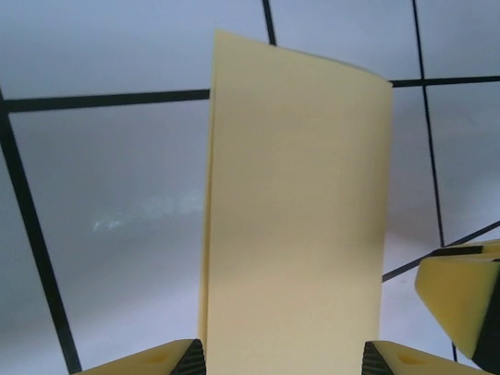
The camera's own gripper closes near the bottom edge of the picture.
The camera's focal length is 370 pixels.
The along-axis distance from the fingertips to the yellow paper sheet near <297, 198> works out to 8.2 cm.
